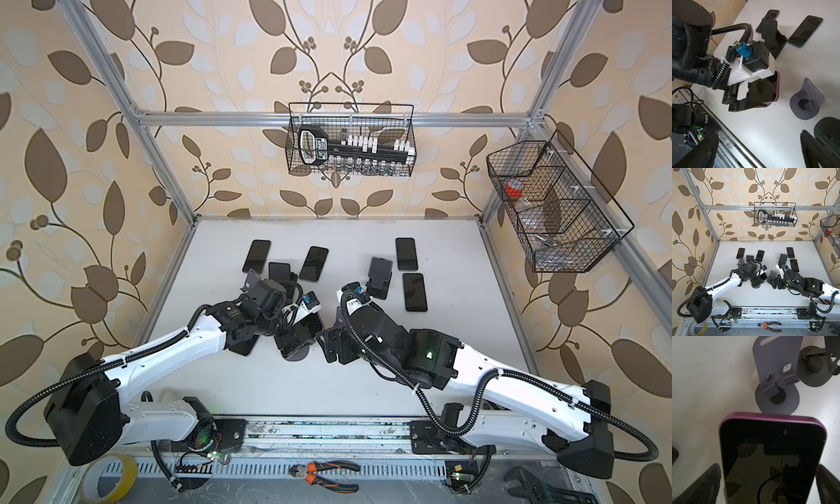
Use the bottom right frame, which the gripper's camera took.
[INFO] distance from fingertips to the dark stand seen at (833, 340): 0.172 metres
